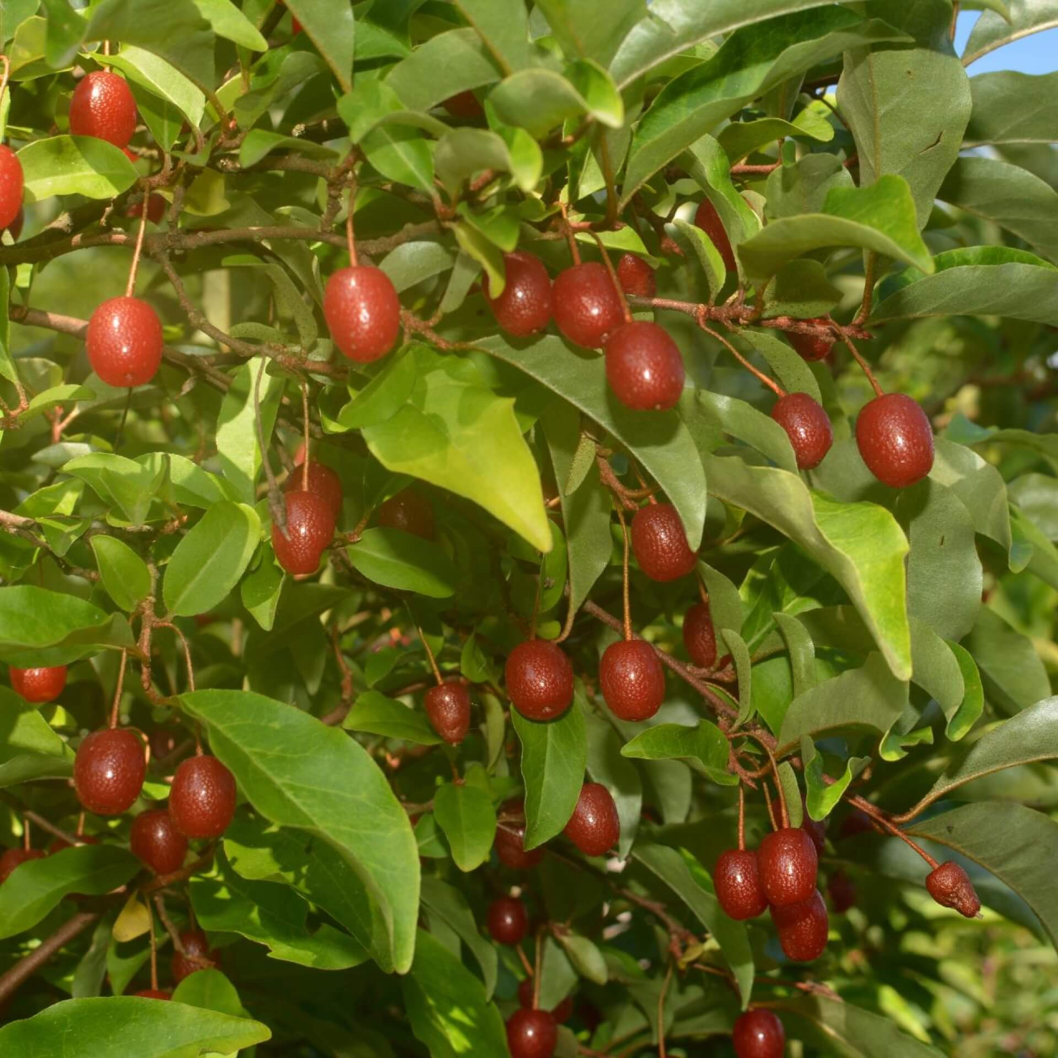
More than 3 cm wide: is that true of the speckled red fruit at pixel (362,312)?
No.
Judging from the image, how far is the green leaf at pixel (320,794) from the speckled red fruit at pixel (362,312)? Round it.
Around 8 cm.
